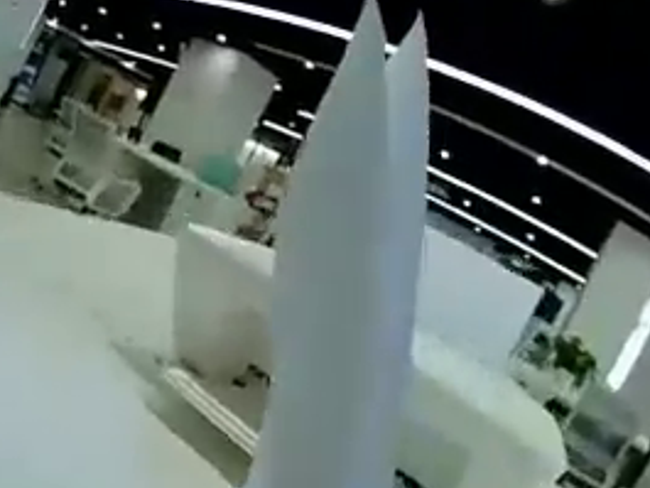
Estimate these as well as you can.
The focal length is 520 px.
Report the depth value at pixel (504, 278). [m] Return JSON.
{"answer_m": 0.73}
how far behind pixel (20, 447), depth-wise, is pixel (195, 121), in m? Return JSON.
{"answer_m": 5.05}
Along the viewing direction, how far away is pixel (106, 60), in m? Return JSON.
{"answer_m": 5.12}
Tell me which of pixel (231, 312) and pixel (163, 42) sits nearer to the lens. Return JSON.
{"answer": "pixel (231, 312)"}
